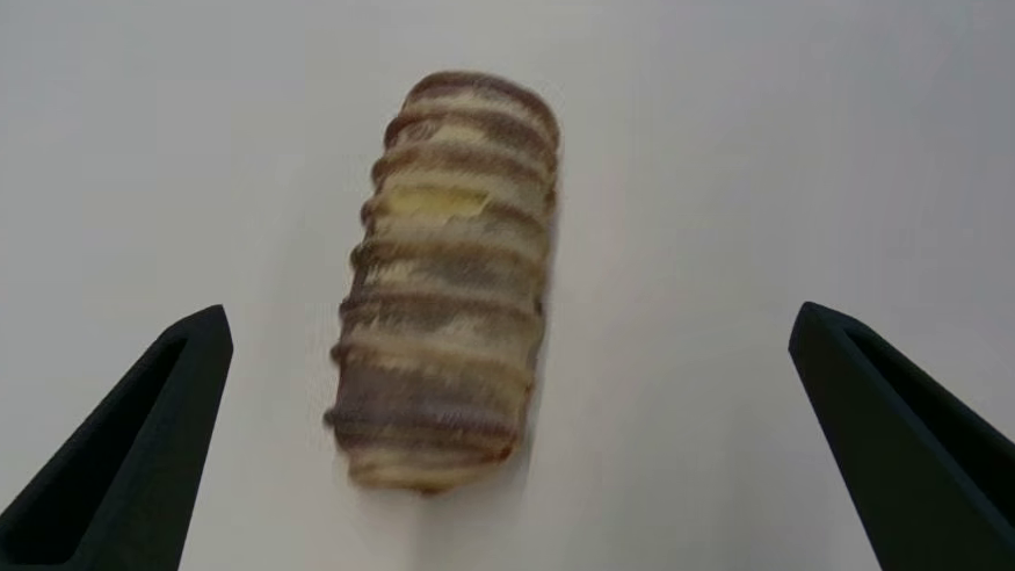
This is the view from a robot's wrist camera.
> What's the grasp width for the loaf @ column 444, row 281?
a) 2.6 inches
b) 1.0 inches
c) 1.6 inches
a)
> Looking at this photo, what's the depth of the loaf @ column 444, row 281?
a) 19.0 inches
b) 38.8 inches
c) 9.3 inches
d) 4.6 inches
c)
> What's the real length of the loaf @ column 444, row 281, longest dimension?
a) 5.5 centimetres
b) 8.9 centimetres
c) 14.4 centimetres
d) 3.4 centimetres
c)
